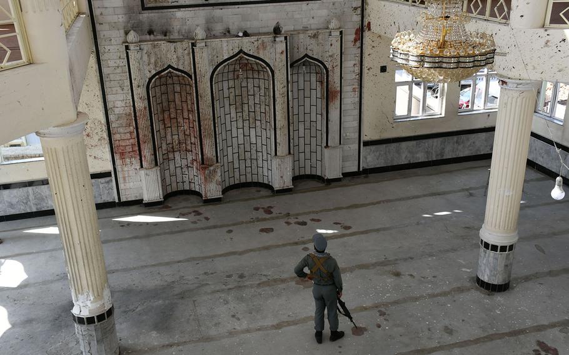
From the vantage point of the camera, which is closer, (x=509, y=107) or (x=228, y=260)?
(x=509, y=107)

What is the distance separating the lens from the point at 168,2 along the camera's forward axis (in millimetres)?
10445

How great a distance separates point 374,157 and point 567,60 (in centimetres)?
667

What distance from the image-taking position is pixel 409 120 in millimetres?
12695

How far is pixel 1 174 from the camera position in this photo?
10812 millimetres

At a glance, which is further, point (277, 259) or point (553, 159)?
point (553, 159)

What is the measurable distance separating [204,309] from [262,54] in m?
5.36

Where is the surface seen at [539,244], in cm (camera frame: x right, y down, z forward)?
(451, 118, 964)

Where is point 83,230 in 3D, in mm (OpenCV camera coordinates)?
(-2365, 629, 6406)

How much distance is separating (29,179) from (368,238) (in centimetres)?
684

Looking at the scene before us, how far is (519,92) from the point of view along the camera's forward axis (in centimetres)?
722

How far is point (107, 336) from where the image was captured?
22.9ft

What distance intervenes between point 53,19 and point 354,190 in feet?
26.6

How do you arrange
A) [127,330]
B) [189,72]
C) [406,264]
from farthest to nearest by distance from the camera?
[189,72]
[406,264]
[127,330]

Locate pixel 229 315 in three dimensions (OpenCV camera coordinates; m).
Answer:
(-0.80, 2.03, 7.97)

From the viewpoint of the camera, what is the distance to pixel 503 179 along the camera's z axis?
7.68 meters

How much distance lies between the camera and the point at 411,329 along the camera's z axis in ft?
24.8

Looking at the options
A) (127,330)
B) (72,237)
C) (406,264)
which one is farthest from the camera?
(406,264)

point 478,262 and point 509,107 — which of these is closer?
point 509,107

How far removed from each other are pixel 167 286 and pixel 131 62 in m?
4.39

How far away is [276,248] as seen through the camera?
9773mm

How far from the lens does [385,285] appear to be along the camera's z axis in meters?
8.55

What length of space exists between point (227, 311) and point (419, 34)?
494 centimetres
